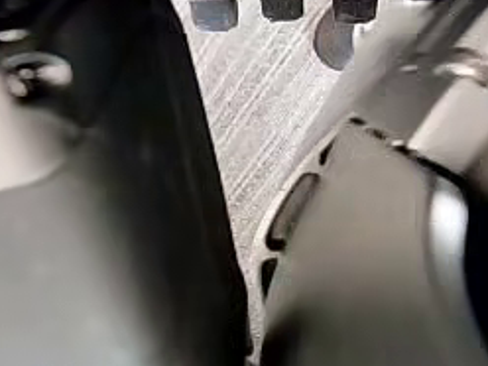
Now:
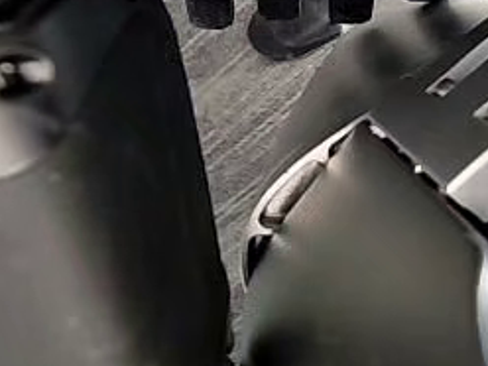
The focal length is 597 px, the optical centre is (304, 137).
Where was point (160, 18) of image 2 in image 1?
on the gripper
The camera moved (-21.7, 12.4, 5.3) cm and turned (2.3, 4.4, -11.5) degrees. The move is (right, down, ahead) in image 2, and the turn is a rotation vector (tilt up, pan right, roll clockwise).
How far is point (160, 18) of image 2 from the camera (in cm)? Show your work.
In image 1: it moves with the camera, so can't triangulate
Estimated depth ≈ 6.7 cm
